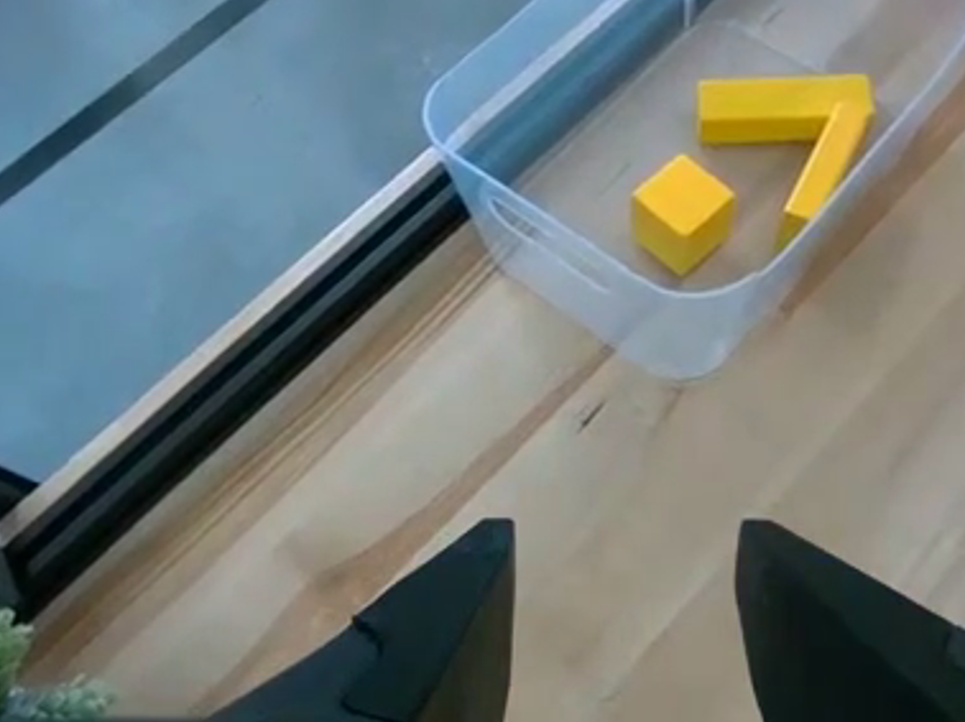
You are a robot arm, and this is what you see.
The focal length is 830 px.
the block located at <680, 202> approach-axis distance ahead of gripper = 241mm
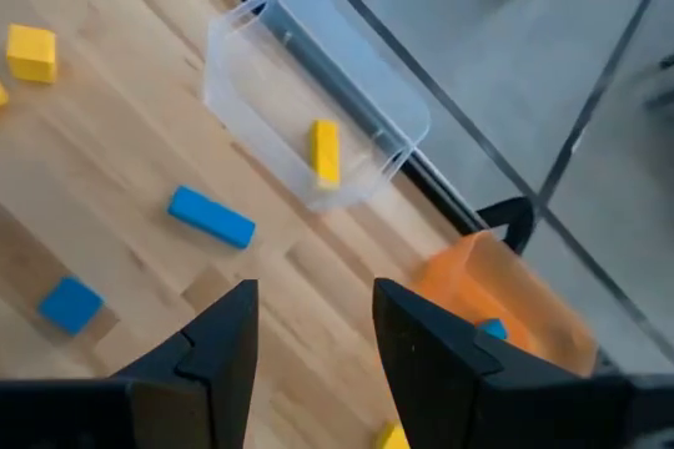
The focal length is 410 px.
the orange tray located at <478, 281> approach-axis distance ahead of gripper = 320mm
